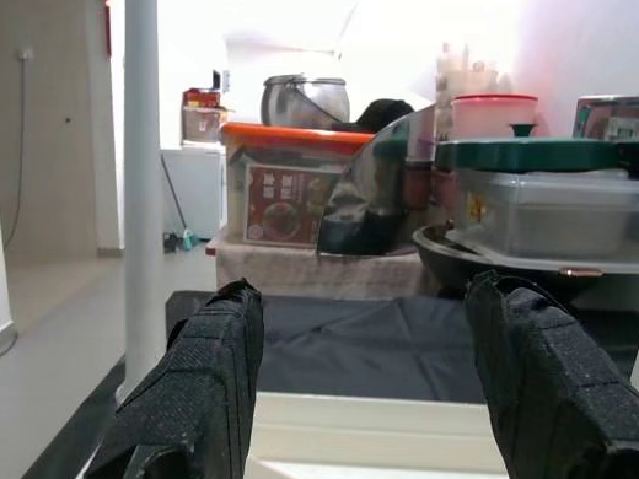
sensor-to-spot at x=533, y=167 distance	81.7 centimeters
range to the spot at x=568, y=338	7.4 centimeters
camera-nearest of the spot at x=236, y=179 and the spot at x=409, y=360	the spot at x=409, y=360
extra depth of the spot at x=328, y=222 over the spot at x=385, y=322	38.4 centimeters
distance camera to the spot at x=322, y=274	115.4 centimeters
